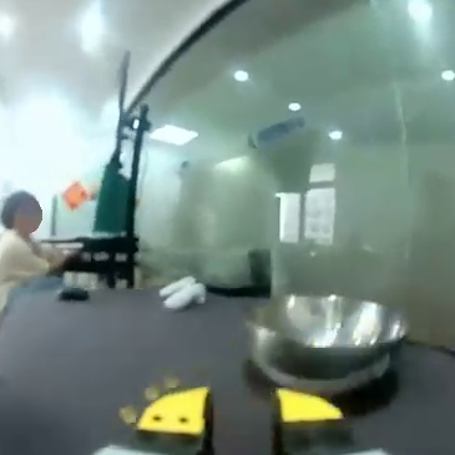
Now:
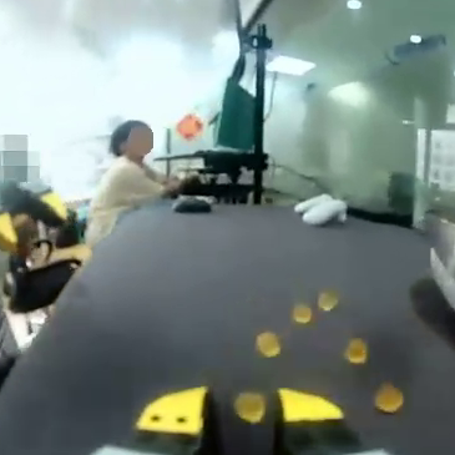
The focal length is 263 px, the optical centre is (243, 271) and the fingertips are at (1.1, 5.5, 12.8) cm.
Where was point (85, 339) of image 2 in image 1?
[5, 415]
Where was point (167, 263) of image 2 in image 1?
[53, 354]
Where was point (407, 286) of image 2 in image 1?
[239, 361]
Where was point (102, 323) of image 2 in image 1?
[15, 403]
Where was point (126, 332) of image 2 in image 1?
[32, 409]
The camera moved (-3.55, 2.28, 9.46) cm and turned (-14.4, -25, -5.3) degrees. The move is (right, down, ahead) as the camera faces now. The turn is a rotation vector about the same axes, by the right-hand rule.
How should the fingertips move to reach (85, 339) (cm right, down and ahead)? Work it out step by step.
Same point in image 1: (5, 415)
Lens distortion: too large to triangulate
Estimated depth ≈ 16.2 cm
Right of the camera ≈ -11.6 cm
Down from the camera ≈ 5.0 cm
From the fingertips = (right, down, depth) - fingertips = (-11.6, 5.0, 16.2) - (1.1, 5.5, 12.8) = (-12.7, -0.5, 3.4) cm
Between the fingers? no
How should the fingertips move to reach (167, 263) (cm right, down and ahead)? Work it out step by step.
Same point in image 1: (53, 354)
Lens distortion: too large to triangulate
Estimated depth ≈ 30.6 cm
Right of the camera ≈ -9.1 cm
Down from the camera ≈ -0.9 cm
From the fingertips = (right, down, depth) - fingertips = (-9.1, -0.9, 30.6) - (1.1, 5.5, 12.8) = (-10.2, -6.4, 17.8) cm
Between the fingers? no
